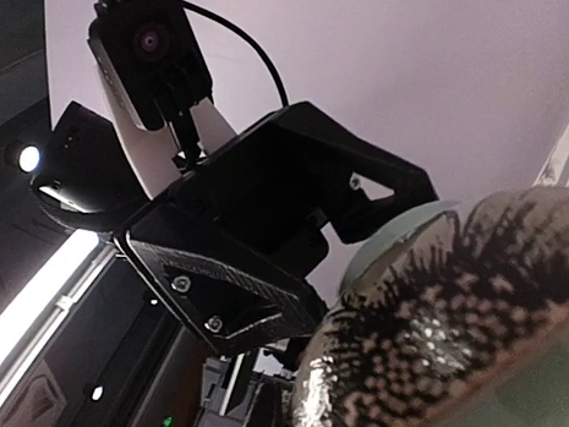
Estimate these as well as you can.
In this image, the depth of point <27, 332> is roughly twenty-six inches.
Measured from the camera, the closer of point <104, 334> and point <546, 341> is point <546, 341>.
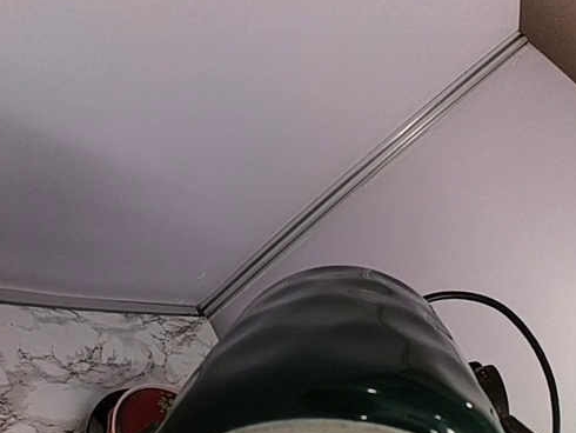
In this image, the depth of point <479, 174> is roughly twenty-eight inches.
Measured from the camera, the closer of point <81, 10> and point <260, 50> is point <81, 10>.
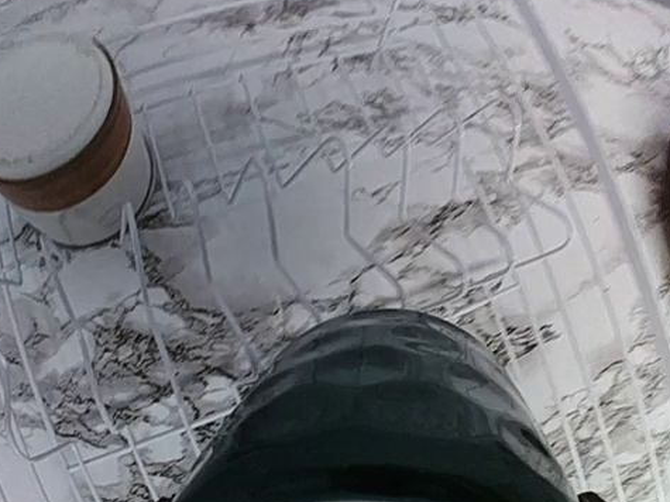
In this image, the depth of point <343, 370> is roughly three inches.
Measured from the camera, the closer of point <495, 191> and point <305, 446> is point <305, 446>.
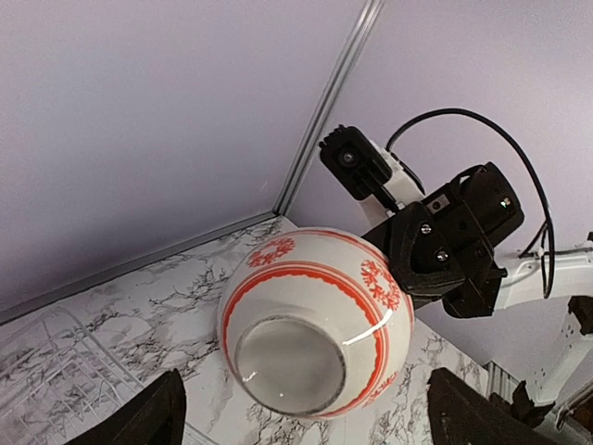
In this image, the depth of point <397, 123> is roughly twenty-seven inches.
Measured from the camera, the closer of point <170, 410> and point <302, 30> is point <170, 410>.
